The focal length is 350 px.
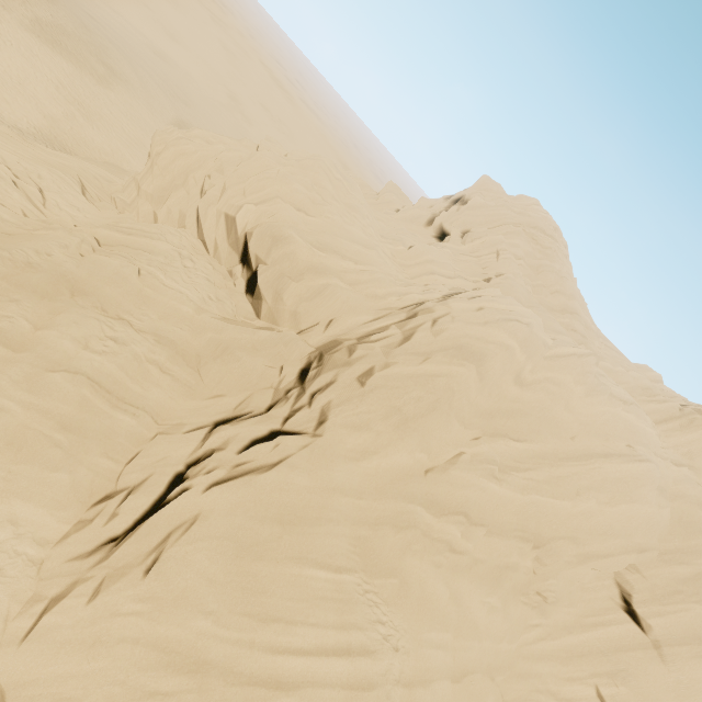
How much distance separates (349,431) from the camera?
10.3 meters

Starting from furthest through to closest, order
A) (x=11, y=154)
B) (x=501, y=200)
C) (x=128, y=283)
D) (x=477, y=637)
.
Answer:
(x=501, y=200)
(x=11, y=154)
(x=128, y=283)
(x=477, y=637)

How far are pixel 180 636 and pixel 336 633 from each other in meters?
3.45

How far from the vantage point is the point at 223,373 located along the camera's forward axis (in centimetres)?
1359

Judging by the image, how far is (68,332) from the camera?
35.4 ft

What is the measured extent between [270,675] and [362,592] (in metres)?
2.66

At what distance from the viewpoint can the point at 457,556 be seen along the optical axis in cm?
1080

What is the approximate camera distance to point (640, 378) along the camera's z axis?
61.6 ft

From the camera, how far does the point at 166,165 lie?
18.6 m

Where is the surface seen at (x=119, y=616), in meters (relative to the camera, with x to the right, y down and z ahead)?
(-5.07, 5.81, 7.66)

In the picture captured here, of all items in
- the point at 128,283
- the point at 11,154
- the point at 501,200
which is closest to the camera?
the point at 128,283

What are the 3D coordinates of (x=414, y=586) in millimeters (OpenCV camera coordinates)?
(1767, 6593, 9836)

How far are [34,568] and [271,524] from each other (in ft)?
20.3

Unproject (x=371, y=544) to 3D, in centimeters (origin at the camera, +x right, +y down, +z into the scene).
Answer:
(57, 541, 980)

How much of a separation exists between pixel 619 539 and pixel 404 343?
35.6ft

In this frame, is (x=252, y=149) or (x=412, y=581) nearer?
(x=412, y=581)

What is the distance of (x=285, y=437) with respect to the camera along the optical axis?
1045 centimetres

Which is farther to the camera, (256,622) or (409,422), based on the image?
(409,422)

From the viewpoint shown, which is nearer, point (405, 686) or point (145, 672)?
point (145, 672)

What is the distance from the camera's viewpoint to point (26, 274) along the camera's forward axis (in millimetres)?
10867

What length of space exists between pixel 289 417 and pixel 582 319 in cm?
1752

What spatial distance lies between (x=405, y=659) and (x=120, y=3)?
112 metres

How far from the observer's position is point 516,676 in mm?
12664
